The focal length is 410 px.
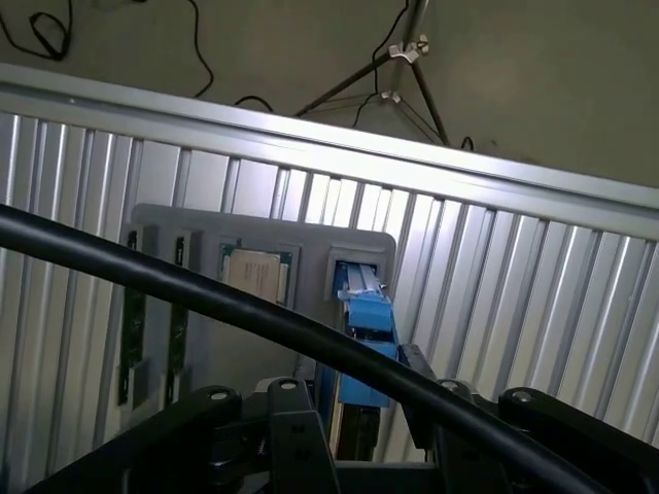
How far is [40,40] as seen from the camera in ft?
3.844

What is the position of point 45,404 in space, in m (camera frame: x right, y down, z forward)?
(-0.242, 0.131, 0.342)

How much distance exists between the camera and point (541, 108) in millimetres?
1126

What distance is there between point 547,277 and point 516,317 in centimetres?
3.8

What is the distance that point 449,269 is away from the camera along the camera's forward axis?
0.313 metres

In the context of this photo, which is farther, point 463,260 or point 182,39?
point 182,39

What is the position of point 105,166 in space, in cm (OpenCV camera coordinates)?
(-17.7, -6.8, 31.8)

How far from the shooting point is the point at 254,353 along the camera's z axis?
0.322 m

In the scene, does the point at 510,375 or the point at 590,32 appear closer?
the point at 510,375

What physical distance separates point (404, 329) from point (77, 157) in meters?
0.292

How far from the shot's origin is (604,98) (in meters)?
1.117

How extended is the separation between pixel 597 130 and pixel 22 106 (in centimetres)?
130.0

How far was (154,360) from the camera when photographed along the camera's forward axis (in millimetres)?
326

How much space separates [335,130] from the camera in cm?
30.6

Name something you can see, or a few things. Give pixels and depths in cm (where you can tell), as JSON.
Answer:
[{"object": "disk", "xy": [367, 310], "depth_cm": 15.2}, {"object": "black cable", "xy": [206, 294]}]

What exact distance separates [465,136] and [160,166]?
1008mm

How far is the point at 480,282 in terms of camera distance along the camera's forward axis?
31.0 cm

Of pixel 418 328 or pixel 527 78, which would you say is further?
pixel 527 78
